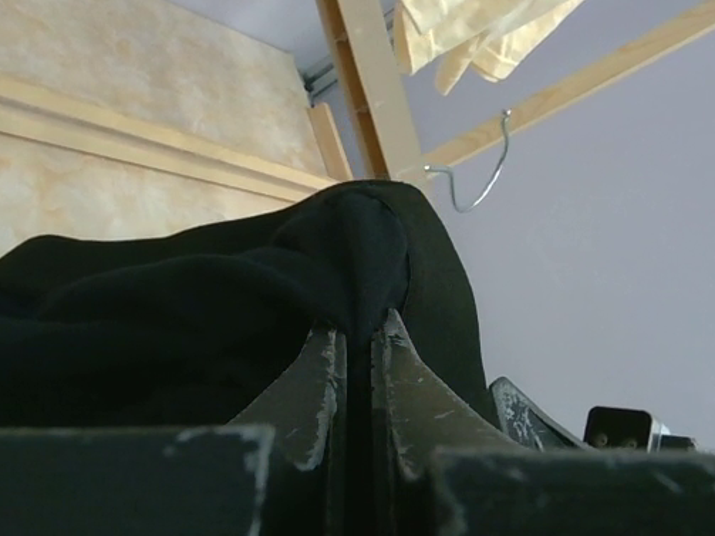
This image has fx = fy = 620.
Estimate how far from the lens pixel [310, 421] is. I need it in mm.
About 82 millimetres

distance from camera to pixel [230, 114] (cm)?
About 60.2 centimetres

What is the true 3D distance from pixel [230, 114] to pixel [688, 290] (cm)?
About 48.9 centimetres

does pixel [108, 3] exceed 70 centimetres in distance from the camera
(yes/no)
No

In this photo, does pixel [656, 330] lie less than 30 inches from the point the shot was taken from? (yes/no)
Yes

